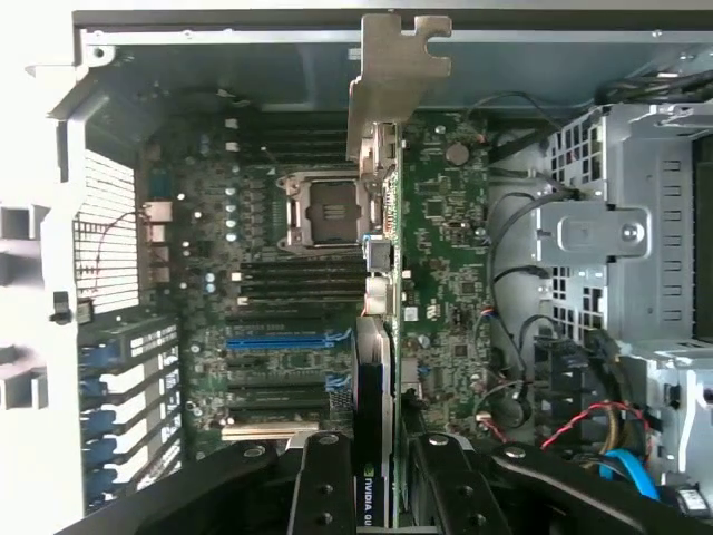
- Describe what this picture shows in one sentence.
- A black gripper holds a graphics card with a metal bracket above the green motherboard of an open computer case.
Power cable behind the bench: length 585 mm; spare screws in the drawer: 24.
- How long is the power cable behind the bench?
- 585 mm
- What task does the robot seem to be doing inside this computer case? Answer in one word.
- Assembly
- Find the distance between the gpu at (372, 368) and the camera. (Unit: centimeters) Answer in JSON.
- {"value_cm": 13.0}
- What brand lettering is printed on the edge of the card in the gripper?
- NVIDIA
